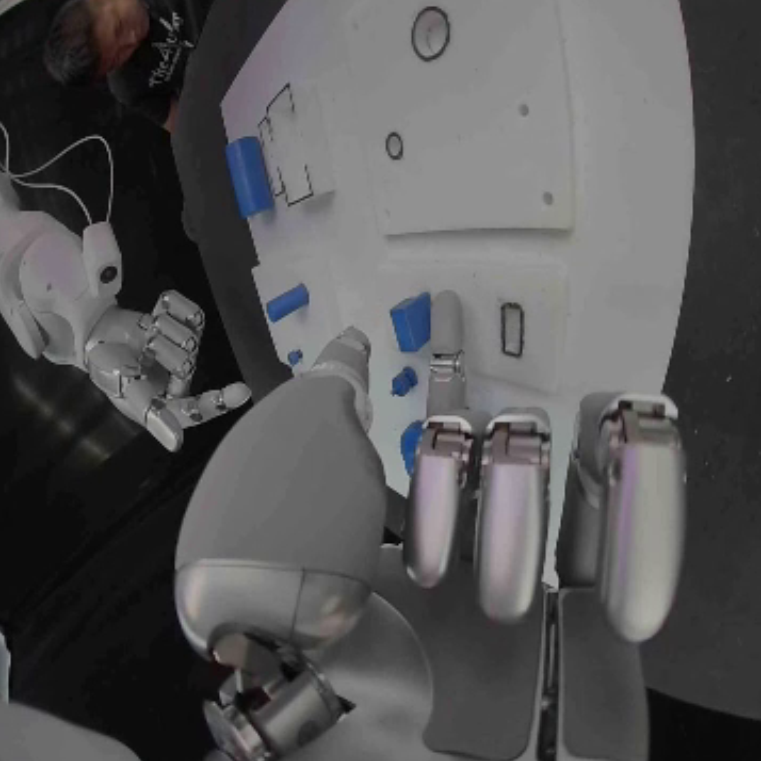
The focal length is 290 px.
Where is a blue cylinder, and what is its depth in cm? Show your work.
Pixel: (248, 167)
Edges: (241, 140), (258, 211)
Size in pixels = √((258 - 241)² + (211 - 140)²) = 73 px
Physical size ≈ 5.7 cm
Depth = focal length × physical size / size in pixels = 290 × 5.7 / 73 = 22.6 cm
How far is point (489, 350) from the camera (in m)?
0.151
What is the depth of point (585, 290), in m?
0.109
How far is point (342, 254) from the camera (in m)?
0.216
